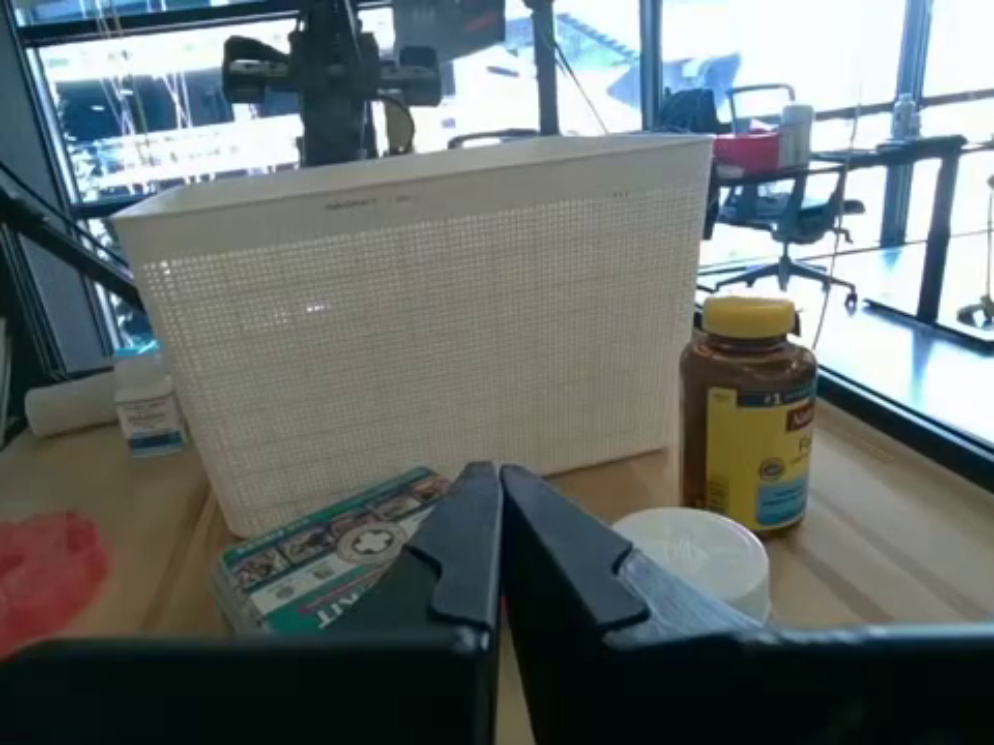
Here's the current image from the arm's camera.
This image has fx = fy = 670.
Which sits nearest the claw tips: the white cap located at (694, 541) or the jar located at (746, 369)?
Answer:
The nearer one: the white cap.
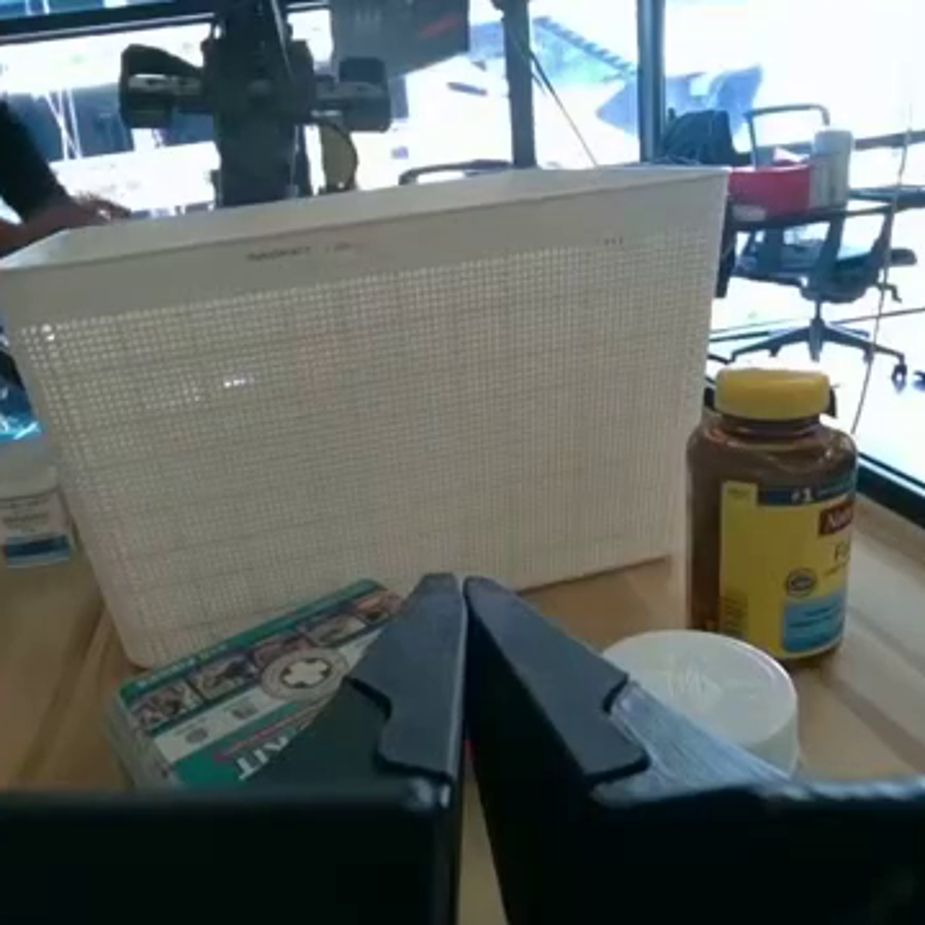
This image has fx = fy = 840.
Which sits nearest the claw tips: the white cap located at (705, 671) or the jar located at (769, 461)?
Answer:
The nearer one: the white cap.
